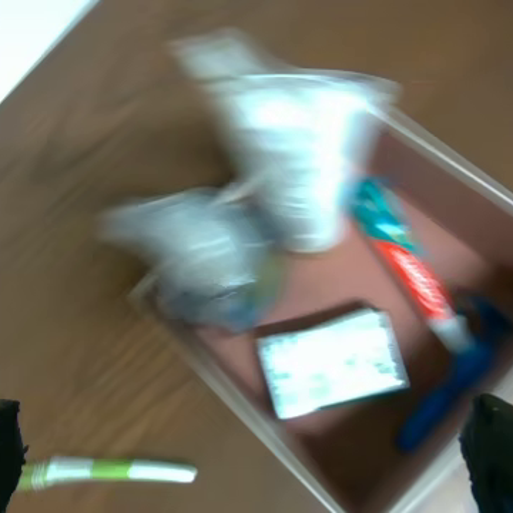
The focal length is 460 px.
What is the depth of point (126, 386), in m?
0.374
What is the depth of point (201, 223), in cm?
21.8
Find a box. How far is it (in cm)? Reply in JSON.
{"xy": [500, 254], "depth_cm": 31.0}
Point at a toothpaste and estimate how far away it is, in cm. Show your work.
Position in the image: (376, 207)
Endpoints: (361, 183), (455, 352)
Size in pixels = sqrt((455 - 361)^2 + (352 - 183)^2) = 193 px
Real size: about 14.0 cm
Distance = focal length * real size / size in pixels = 460 * 14.0 / 193 = 33.4 cm
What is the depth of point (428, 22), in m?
0.401
